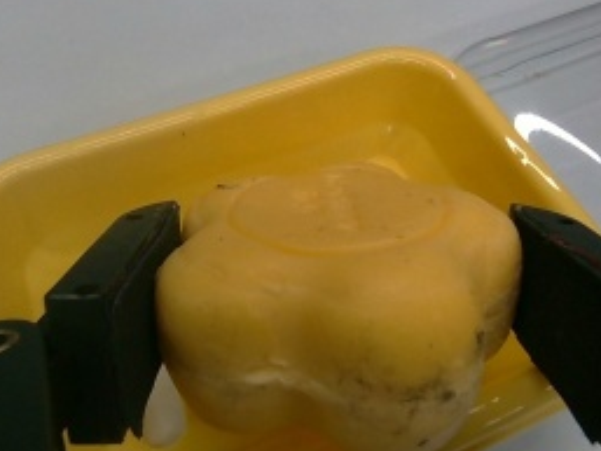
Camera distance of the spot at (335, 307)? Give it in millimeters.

74 mm

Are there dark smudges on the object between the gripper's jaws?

Yes, there are dark smudges on it.

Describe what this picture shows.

A gripper with dark jaws holds a smudged, yellowish, lobed object over a shiny yellow tray on a pale surface.

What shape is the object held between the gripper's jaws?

Lobed, like a rounded flower

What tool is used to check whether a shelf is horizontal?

A spirit level

